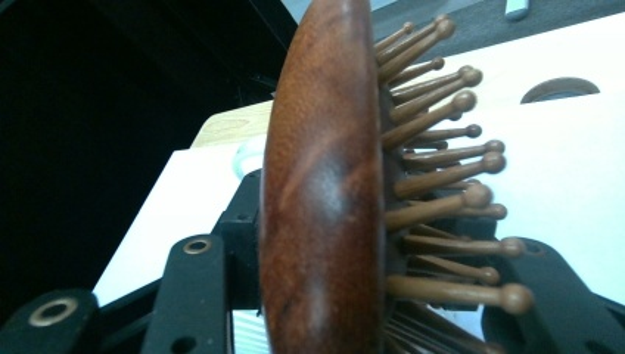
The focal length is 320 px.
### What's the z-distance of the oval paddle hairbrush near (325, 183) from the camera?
Approx. 0.055 metres

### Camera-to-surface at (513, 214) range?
Approx. 0.206 metres

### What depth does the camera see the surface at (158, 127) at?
Approx. 1.256 metres

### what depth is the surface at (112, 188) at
Approx. 1.140 metres

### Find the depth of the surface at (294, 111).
Approx. 0.061 metres

